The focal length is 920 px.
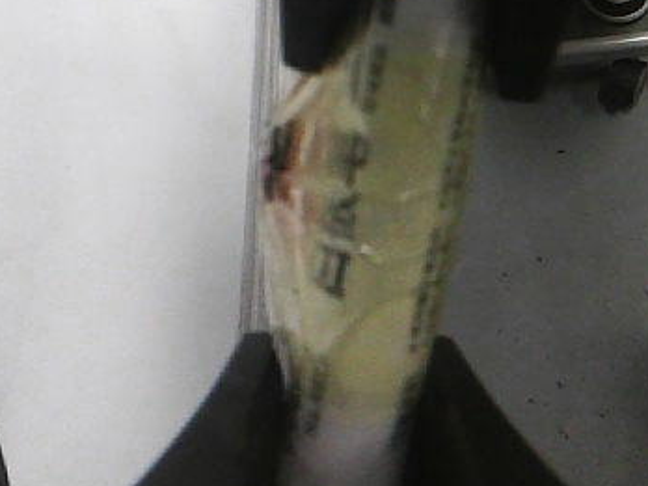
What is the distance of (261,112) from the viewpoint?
286 millimetres

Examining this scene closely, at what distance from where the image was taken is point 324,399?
0.10 metres

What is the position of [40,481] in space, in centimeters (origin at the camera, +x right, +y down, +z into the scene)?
(-6.5, 5.4, 22.0)

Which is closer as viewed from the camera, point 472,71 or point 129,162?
point 472,71

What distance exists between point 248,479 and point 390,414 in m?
0.02

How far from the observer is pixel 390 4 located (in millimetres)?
85

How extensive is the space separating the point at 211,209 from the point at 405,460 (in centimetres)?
17.1

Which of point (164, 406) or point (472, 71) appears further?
point (164, 406)

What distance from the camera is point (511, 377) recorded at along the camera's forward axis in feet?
3.49

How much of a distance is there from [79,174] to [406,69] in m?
0.17

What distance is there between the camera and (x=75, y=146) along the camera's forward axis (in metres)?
0.24

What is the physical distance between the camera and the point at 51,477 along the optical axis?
222mm

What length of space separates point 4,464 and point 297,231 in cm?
14.4

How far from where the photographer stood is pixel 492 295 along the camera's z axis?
110.6 centimetres

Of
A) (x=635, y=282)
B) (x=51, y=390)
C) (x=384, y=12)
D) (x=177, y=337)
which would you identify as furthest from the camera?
(x=635, y=282)

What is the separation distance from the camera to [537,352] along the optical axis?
41.99 inches

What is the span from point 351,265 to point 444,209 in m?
0.01

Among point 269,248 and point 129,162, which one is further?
point 129,162

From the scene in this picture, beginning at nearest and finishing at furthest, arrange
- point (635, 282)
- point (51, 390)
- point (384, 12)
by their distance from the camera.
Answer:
point (384, 12) < point (51, 390) < point (635, 282)

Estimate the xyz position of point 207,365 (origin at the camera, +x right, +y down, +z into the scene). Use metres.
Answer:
(-0.031, 0.033, 0.254)

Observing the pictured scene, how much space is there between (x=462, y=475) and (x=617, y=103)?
1.13m

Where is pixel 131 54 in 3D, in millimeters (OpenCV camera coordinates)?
(-55, -54, 261)

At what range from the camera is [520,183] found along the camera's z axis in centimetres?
114.3
